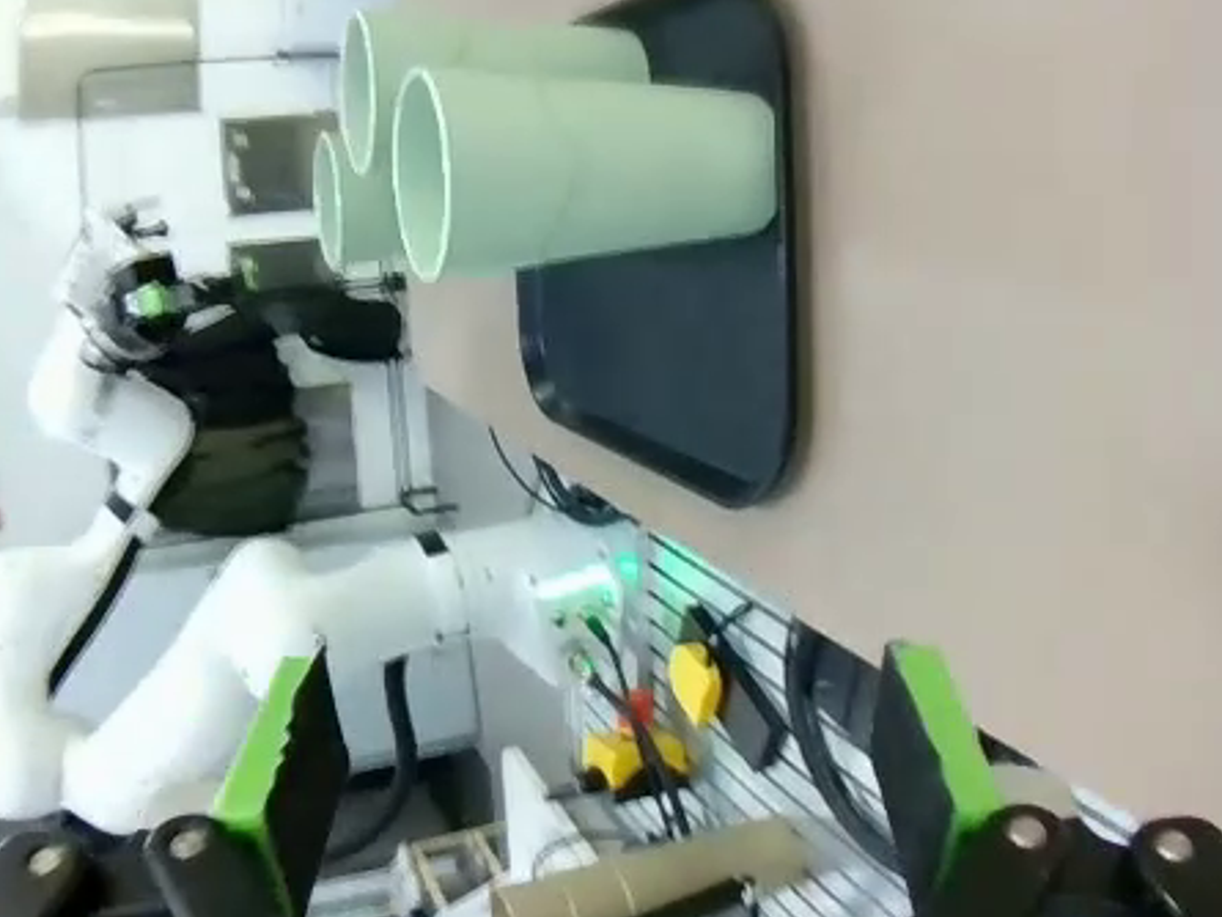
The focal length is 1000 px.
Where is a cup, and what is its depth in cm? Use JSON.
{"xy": [517, 171], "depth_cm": 36.9}
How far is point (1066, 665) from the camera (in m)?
0.307
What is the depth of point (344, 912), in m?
3.408
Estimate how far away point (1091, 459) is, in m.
0.294
